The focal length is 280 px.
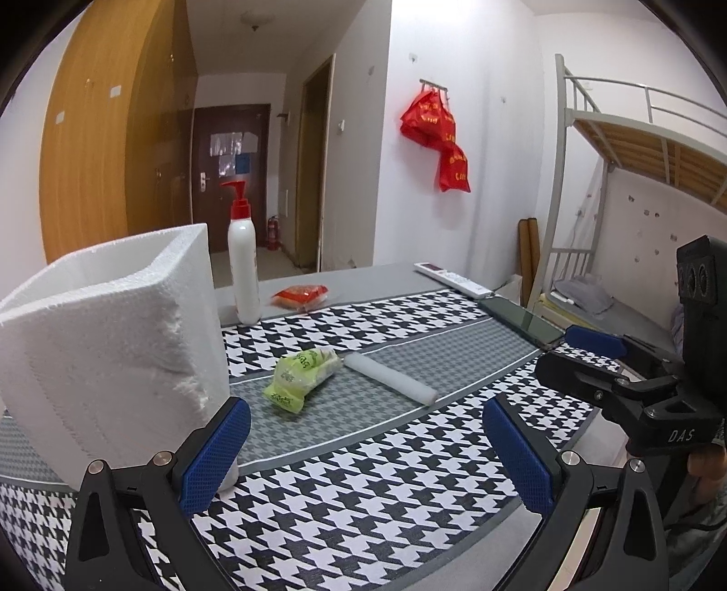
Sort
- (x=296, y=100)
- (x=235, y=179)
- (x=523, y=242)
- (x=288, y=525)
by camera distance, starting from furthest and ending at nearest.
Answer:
(x=235, y=179) > (x=296, y=100) > (x=523, y=242) > (x=288, y=525)

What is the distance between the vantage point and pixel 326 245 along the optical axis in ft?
6.951

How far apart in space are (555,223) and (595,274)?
1.033m

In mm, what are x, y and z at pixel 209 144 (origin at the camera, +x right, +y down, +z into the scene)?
(-2010, -2212, 2686)

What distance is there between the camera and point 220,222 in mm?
3242

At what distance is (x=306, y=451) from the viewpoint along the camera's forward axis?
0.207m

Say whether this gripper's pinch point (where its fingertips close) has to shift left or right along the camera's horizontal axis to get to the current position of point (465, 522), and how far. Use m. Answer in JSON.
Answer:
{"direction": "right", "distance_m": 0.072}

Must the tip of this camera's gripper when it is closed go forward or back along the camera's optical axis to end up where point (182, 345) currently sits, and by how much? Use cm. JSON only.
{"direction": "back", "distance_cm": 1.8}

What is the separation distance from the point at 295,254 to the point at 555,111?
301.5 cm

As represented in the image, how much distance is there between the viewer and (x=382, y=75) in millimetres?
1068

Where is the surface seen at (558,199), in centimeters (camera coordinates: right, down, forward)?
(94.6, -57.1, 104.6)

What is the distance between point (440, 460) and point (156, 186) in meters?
2.113

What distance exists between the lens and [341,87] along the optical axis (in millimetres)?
1462

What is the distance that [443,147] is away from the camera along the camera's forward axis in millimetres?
1297

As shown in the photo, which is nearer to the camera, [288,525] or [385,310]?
[288,525]

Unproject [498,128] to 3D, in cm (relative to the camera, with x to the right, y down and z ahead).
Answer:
(92.7, -131.1, 147.4)

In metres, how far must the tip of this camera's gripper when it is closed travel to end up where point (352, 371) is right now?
0.177

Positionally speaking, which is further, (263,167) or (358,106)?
(263,167)

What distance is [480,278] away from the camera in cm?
202.3

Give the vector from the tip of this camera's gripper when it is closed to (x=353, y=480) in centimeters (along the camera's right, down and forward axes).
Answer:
(-0.9, 8.9, 5.5)

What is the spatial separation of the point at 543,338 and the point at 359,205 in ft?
4.559

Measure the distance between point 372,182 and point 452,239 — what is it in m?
0.660

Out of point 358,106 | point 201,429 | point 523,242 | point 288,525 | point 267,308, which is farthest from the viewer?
point 523,242

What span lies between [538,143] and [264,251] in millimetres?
3409

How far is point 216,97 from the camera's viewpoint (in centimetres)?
239.4

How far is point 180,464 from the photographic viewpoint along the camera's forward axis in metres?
0.061
